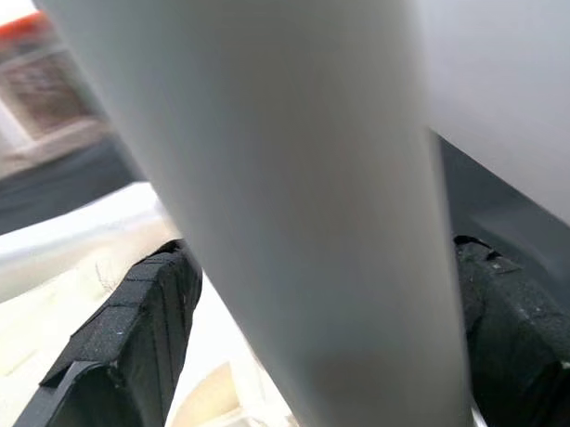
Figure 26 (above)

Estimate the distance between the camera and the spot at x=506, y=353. The depth is 2.6 inches.
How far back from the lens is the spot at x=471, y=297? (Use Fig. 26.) Somewhere near 2.9 inches.
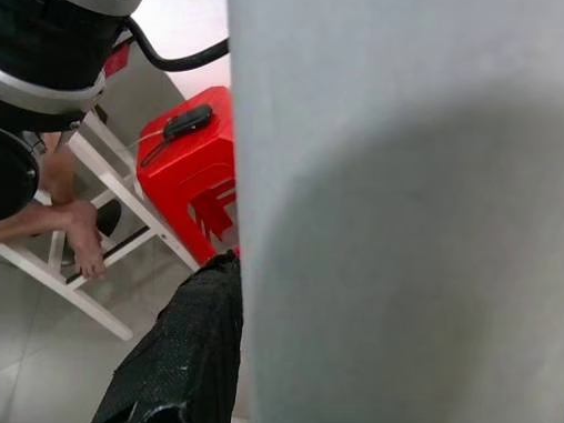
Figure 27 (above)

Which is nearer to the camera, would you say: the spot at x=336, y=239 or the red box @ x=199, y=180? Looks like the spot at x=336, y=239.
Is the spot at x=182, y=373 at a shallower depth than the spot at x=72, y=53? yes
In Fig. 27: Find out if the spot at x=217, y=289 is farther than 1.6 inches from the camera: yes
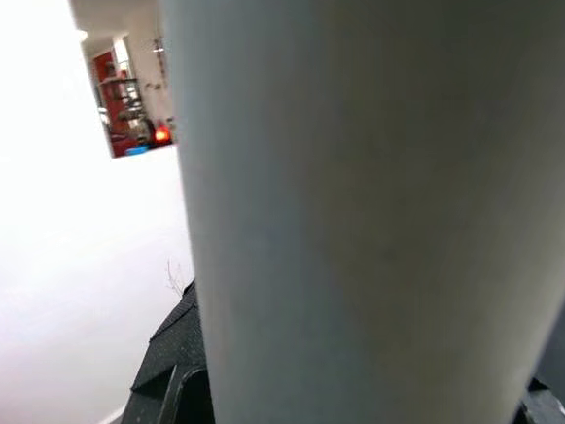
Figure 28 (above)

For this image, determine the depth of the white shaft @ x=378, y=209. About 1.9 inches from the camera.
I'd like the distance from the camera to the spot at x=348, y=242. Its depth is about 1.9 inches.
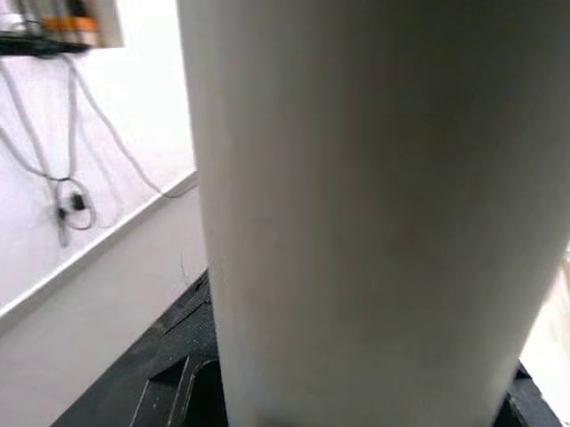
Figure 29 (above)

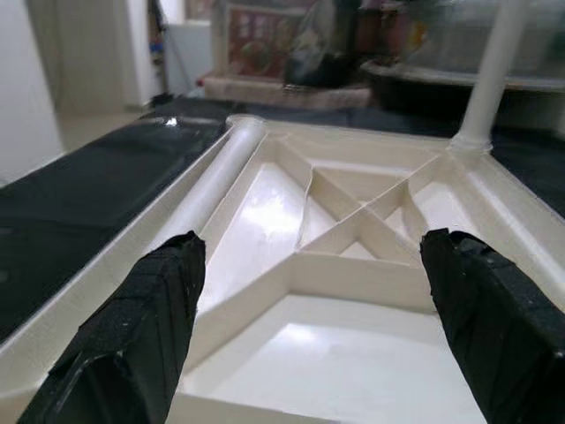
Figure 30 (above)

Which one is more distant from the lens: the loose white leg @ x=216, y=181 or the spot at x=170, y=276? The loose white leg @ x=216, y=181 is farther.
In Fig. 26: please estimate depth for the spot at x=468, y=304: It's 2.9 inches away.
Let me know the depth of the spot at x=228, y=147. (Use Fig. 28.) Roughly 1.9 inches.
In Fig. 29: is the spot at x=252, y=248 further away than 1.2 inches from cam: yes
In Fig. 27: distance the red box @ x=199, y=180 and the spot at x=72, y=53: 31.1 inches
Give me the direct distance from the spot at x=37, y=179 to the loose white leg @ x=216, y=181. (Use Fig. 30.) About 8.4 inches apart.
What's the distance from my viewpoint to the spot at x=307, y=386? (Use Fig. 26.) Estimated at 2.7 inches.
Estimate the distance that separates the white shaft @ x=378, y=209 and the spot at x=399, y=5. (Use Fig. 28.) Just about 0.9 inches.
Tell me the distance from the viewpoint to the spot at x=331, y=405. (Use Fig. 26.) Roughly 2.6 inches.
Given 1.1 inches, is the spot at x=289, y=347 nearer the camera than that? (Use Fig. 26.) no
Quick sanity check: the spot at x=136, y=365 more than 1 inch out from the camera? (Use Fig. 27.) yes
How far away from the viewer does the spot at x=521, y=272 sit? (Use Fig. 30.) Close to 3.0 inches.
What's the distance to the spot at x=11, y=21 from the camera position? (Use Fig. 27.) That's 6.5 inches.
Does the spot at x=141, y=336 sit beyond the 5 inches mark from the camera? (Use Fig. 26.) no
